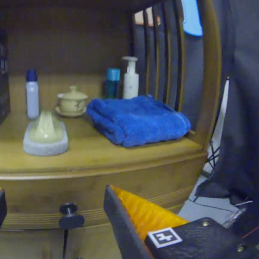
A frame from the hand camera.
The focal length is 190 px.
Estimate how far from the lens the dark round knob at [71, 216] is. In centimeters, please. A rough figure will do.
Roughly 24 centimeters

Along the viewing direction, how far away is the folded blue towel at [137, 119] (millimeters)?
Roughly 348 millimeters

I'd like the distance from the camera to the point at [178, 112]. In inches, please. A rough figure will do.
Roughly 18 inches

